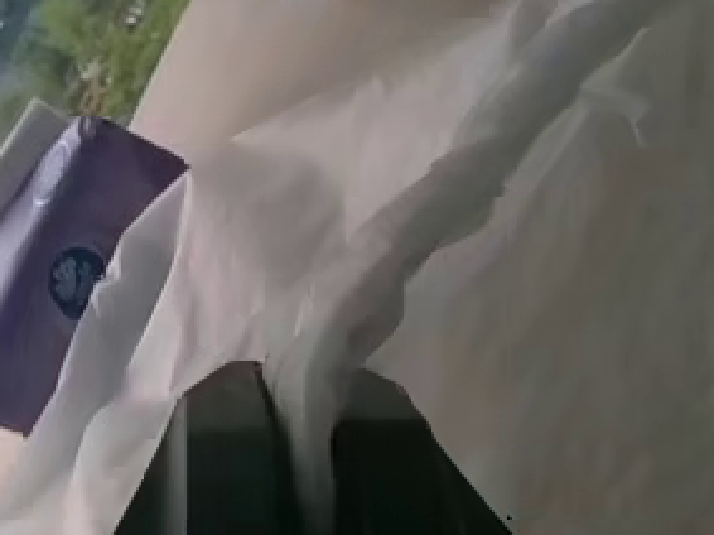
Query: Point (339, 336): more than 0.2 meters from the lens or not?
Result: Nope
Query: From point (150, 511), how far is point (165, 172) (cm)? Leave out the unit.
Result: 30.2
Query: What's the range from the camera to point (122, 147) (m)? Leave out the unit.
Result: 0.352
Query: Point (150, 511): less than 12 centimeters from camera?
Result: Yep
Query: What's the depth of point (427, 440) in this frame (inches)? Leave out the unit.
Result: 2.9
